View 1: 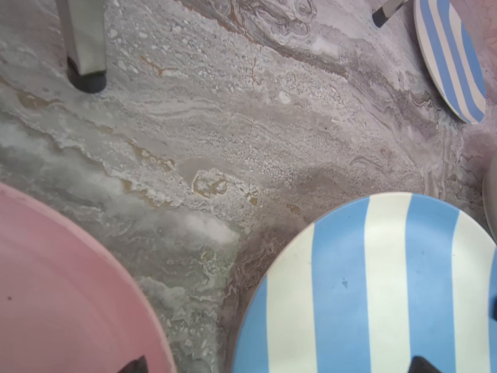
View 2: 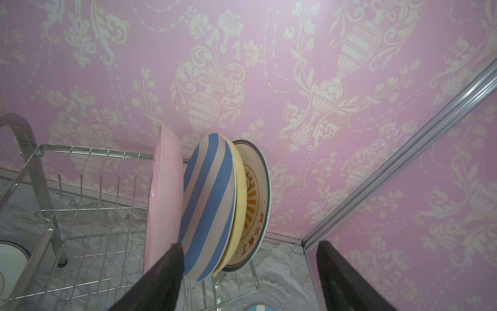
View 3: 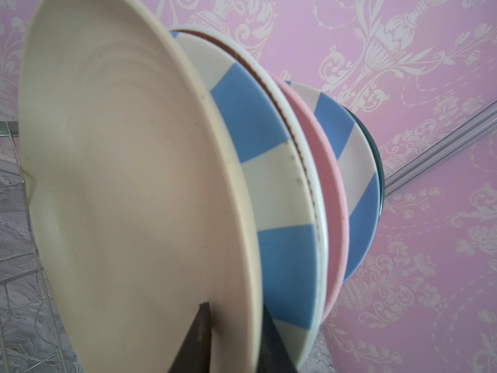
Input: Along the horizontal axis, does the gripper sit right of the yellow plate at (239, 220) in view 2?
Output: Yes.
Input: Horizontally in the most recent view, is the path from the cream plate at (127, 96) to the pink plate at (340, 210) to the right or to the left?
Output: right
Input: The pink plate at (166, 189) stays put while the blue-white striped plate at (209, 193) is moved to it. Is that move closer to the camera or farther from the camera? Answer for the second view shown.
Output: closer
